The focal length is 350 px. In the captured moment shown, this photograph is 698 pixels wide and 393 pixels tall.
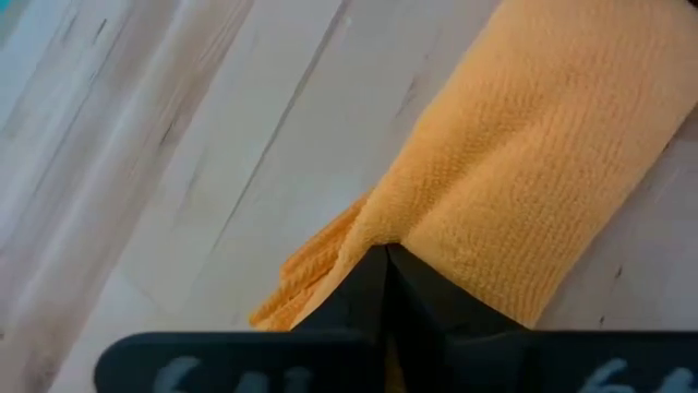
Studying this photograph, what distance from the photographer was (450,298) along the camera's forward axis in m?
0.070

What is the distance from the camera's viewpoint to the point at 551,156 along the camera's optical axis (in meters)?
0.090

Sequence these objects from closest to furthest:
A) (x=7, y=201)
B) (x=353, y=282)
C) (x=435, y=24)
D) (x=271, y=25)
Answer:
(x=353, y=282)
(x=435, y=24)
(x=271, y=25)
(x=7, y=201)

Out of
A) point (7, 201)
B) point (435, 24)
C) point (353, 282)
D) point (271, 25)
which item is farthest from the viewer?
point (7, 201)

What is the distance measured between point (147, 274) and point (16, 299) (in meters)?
0.078

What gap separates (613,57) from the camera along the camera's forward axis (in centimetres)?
8.8

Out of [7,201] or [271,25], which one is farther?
[7,201]

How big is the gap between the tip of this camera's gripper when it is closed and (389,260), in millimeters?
16

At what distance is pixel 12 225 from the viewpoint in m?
0.168

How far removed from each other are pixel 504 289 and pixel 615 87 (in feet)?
0.191

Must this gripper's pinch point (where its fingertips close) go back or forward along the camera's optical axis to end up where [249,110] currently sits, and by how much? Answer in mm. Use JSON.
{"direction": "forward", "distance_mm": 26}

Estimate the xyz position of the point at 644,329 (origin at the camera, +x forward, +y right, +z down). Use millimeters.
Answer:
(85, 71, 31)

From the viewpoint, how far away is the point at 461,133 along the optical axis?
9.7 cm

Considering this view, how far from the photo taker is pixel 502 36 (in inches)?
3.82

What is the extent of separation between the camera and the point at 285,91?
0.429ft

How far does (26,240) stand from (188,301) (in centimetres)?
9.9

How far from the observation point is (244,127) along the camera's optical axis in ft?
0.442

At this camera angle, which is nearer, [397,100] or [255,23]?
[397,100]

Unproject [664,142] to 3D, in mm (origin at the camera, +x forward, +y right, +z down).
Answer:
(86, 77, -14)

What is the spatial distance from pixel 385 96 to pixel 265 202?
56 mm

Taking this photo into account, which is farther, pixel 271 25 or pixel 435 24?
pixel 271 25

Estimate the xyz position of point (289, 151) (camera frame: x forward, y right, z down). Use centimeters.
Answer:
(12.6, -2.2, -1.8)

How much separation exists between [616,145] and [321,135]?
85 mm

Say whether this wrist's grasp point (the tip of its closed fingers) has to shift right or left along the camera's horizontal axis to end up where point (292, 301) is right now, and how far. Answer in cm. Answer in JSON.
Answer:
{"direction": "left", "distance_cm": 2.9}

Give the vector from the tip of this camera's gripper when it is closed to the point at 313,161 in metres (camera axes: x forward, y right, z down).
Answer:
(0.013, -0.023, -0.033)

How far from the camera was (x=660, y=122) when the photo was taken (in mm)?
86

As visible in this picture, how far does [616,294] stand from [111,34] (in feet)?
0.736
